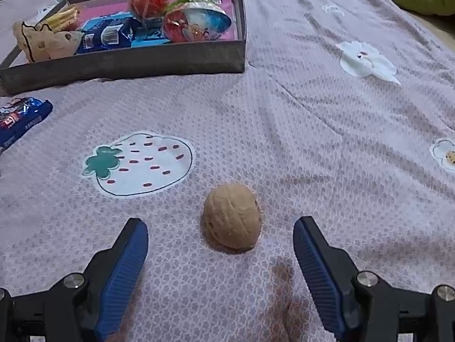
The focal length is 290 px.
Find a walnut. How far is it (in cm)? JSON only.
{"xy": [232, 217], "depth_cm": 13.7}
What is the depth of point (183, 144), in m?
0.198
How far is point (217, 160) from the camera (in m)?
0.186
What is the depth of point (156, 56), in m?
0.263
